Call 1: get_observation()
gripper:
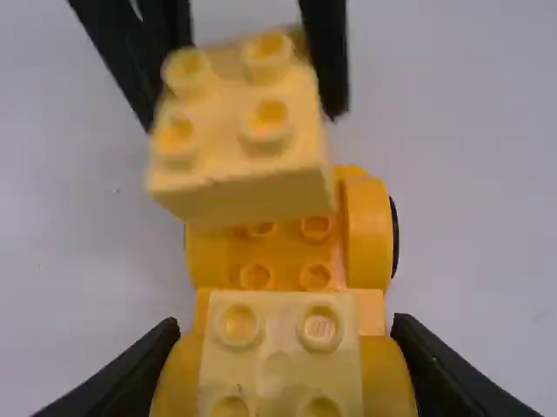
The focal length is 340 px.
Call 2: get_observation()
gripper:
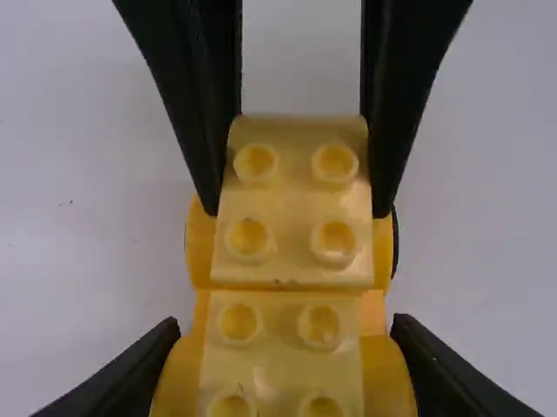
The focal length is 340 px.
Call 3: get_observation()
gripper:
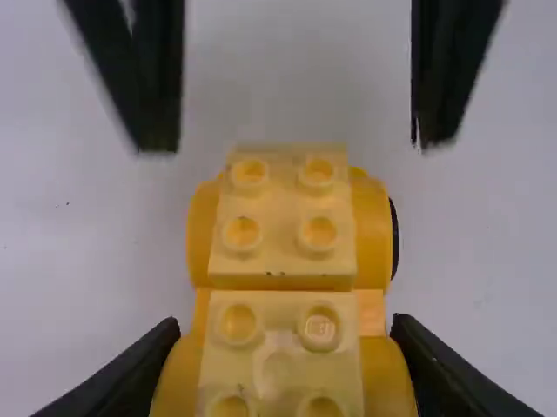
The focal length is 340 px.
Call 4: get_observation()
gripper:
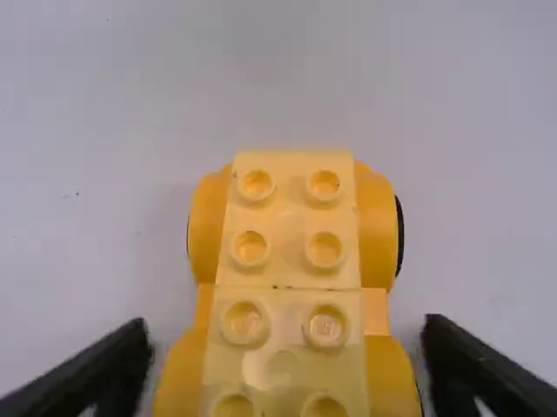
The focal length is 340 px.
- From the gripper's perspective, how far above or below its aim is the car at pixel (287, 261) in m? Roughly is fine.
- Up 0.03 m
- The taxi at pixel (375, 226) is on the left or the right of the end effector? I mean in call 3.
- Right
